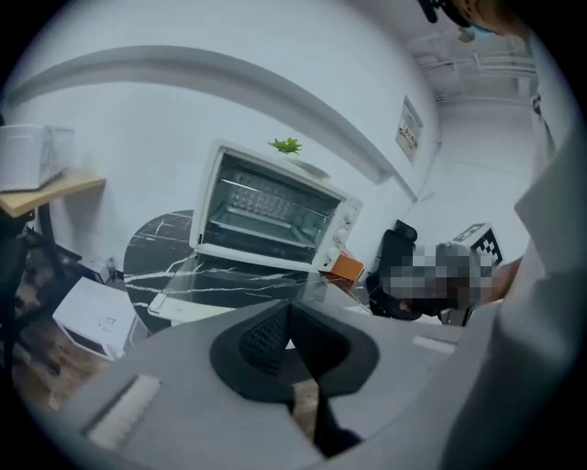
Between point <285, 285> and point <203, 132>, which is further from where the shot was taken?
point <203, 132>

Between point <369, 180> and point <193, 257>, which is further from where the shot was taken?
point <369, 180>

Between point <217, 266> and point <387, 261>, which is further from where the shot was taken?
point <387, 261>

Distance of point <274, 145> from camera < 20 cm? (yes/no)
no

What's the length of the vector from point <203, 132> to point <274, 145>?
~52.9 cm

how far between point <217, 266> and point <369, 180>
~130.7 cm

